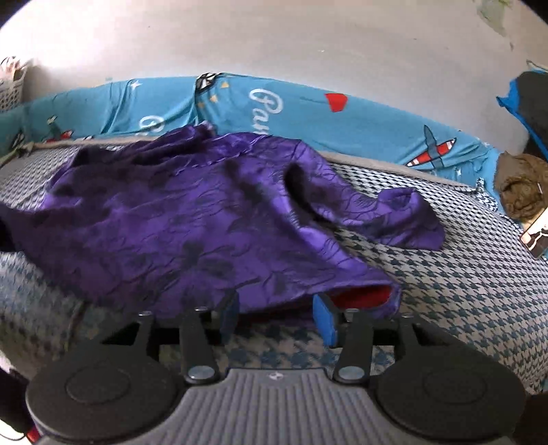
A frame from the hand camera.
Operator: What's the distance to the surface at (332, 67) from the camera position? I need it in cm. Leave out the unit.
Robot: 59.1
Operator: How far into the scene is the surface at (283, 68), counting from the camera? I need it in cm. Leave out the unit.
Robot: 59.4
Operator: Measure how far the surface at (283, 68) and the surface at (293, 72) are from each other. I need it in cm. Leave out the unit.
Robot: 3.0
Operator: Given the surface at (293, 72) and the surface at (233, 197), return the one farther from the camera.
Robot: surface at (293, 72)
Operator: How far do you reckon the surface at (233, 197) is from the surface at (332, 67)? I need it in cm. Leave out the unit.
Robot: 53.4
